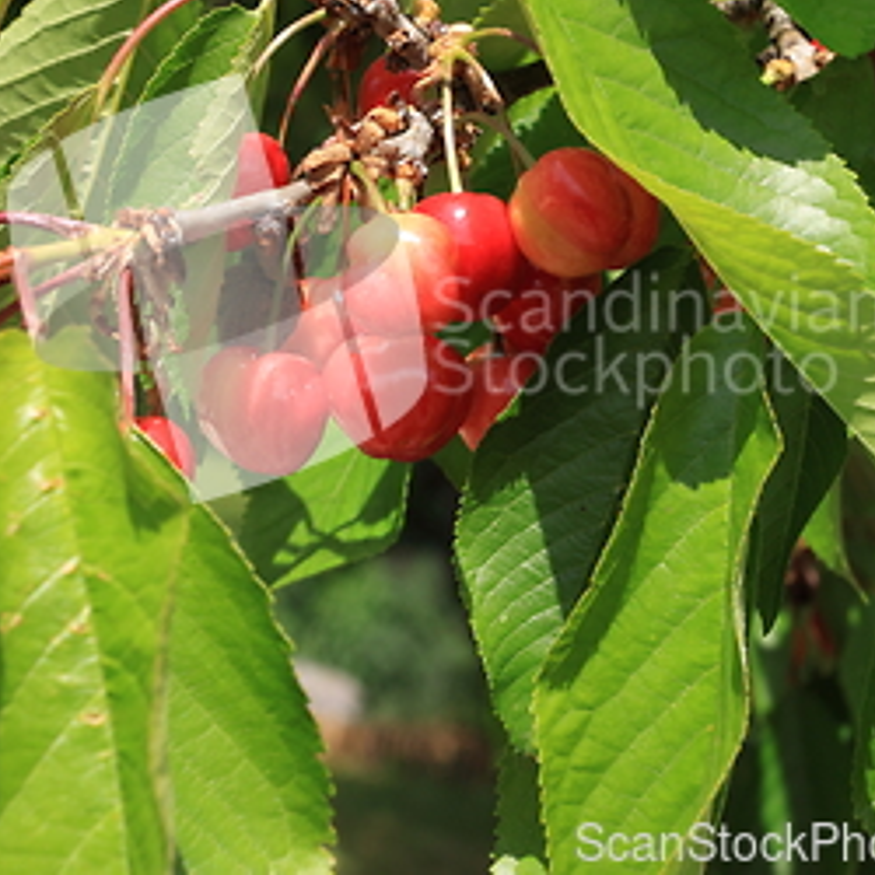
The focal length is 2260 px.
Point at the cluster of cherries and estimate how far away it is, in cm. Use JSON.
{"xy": [414, 316], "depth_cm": 33.6}
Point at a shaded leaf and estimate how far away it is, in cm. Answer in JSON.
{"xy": [663, 617], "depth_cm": 31.2}
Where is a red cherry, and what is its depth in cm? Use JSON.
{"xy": [397, 393], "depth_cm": 34.1}
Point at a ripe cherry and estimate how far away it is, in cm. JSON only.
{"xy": [582, 215], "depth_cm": 34.2}
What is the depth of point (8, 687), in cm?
27.6
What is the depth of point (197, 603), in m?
0.303
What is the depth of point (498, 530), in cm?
34.8
